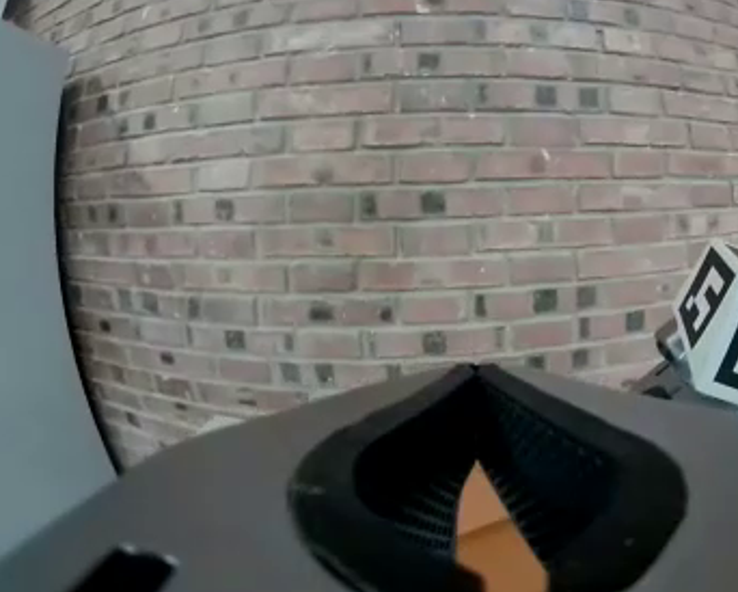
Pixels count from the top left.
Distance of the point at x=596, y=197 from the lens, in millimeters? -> Around 435mm.
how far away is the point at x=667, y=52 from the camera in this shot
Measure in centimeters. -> Around 31.8cm.
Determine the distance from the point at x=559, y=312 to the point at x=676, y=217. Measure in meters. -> Around 0.292m.
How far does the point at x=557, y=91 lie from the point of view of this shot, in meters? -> Around 0.398m.
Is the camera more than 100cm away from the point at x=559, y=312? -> No.
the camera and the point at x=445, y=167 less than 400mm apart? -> No.
